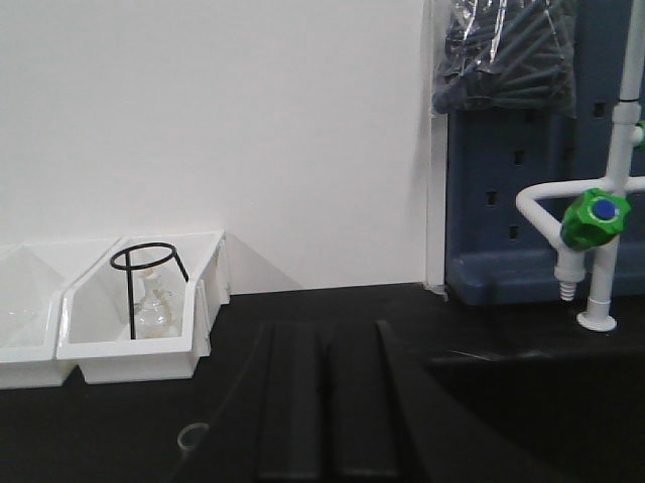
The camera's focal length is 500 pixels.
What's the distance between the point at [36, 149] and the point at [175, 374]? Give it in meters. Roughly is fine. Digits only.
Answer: 0.39
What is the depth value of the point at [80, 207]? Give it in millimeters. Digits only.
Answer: 749
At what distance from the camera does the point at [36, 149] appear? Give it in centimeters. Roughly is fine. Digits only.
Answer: 72
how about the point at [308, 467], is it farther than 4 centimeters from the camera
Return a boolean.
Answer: True
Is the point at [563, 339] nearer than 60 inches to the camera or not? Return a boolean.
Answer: True
